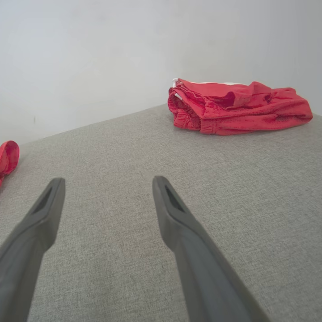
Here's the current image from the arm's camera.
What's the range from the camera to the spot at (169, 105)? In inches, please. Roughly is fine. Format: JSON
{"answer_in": 15}
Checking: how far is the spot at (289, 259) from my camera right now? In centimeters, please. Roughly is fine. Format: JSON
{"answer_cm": 17}
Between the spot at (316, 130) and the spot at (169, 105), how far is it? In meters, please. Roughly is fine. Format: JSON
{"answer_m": 0.19}
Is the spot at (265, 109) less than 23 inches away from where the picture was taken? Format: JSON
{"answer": true}
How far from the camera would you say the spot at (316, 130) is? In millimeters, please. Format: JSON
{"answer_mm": 314}
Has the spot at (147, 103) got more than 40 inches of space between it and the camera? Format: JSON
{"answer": false}
